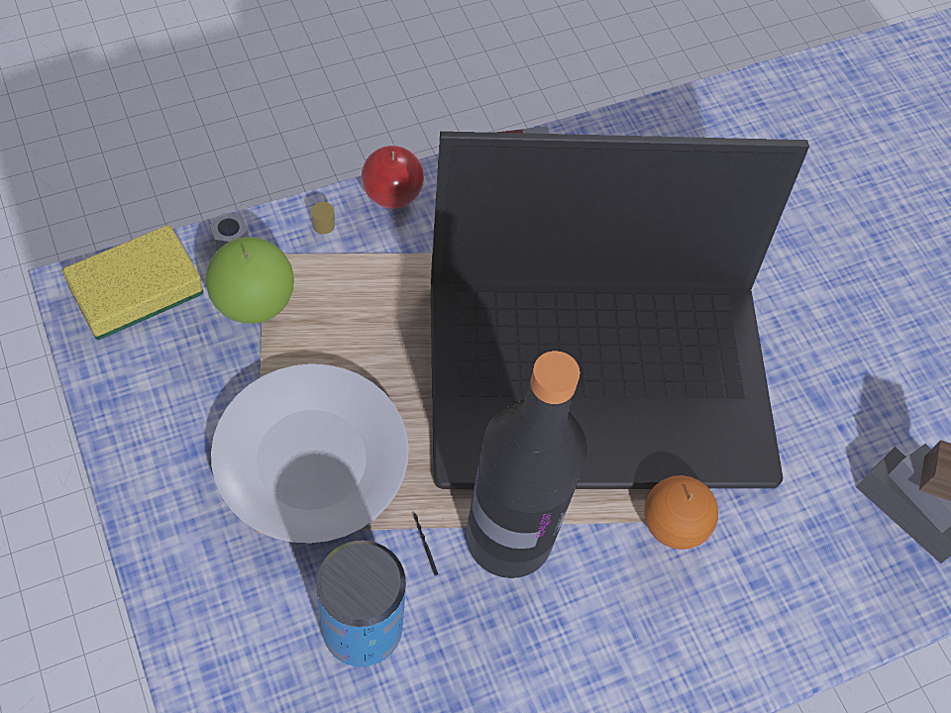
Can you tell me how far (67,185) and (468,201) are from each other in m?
1.13

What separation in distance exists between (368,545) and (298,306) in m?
0.31

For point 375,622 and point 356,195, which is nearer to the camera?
point 375,622

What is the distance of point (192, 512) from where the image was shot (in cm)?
102.2

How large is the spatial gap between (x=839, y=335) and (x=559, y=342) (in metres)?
0.28

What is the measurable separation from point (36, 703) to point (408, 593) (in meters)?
0.80

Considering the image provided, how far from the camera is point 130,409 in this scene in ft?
3.49

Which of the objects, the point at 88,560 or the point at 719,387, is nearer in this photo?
the point at 719,387

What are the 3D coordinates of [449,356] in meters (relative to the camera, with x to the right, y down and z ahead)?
(-0.024, 0.000, 1.098)

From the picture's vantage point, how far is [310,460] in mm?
1047

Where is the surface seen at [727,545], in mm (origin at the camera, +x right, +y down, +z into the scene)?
(220, 165, 1045)

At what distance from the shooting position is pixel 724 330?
1134mm

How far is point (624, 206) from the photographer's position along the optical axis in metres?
1.06

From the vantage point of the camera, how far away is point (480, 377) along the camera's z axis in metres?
1.09

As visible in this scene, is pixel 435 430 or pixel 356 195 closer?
pixel 435 430

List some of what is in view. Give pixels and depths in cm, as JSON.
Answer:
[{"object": "laptop", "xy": [609, 296], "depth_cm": 114.2}, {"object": "sponge", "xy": [133, 281], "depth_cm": 109.4}]

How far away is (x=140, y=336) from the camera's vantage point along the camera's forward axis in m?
1.10

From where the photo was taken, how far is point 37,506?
5.525 feet
